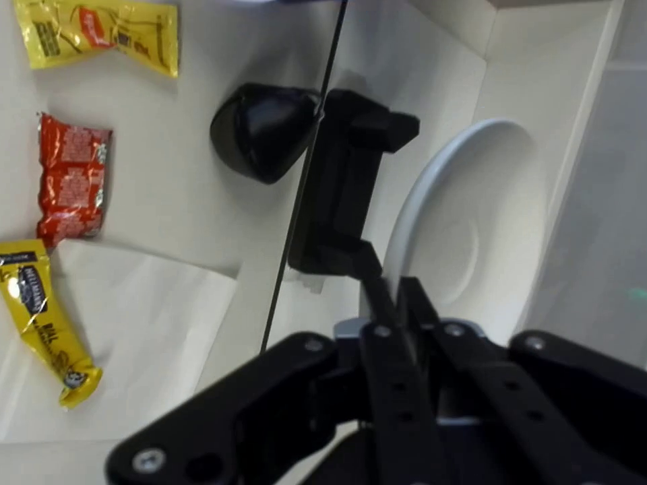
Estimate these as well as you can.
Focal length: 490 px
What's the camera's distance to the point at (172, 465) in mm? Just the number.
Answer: 82
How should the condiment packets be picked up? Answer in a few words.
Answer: Gently, without squeezing them hard
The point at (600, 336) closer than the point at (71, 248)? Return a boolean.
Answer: False
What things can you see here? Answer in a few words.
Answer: Condiment packets, white dish, drawer with black handle, white paper, black gripper
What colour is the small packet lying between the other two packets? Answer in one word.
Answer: Red
